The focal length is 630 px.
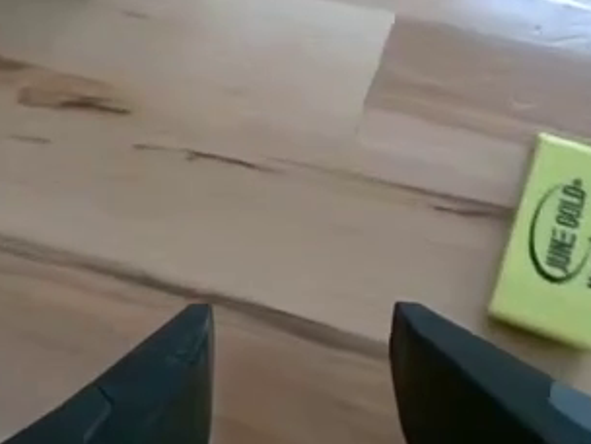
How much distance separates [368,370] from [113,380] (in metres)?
0.06

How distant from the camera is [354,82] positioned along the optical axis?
16.2cm

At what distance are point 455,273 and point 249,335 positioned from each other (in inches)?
1.79

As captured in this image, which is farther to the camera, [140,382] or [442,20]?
[442,20]

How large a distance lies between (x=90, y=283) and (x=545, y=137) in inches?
4.27

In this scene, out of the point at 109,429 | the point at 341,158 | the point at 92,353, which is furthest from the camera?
the point at 341,158

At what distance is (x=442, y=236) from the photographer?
14.0cm

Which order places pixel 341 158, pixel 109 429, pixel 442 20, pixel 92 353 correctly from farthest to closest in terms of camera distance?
pixel 442 20, pixel 341 158, pixel 92 353, pixel 109 429

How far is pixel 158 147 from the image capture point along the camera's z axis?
153 mm

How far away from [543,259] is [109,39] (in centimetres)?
12.3

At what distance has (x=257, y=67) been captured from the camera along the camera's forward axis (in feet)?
0.54

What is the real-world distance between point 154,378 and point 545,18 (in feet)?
0.48

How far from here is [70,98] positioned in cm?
16.1

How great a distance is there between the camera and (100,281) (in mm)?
136

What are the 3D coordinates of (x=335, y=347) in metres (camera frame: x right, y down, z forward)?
(0.008, 0.025, 0.128)

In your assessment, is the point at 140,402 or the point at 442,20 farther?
the point at 442,20

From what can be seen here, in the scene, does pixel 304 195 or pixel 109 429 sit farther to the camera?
pixel 304 195

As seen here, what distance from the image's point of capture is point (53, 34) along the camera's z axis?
17.2 centimetres

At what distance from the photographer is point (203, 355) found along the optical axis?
88mm

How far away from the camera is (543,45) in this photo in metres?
0.17

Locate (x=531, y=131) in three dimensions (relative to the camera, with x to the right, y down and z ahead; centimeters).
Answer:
(5.6, -2.1, 15.3)

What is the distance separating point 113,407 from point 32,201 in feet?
0.31

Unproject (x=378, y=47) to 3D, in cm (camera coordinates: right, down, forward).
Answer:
(2.1, -4.6, 16.7)
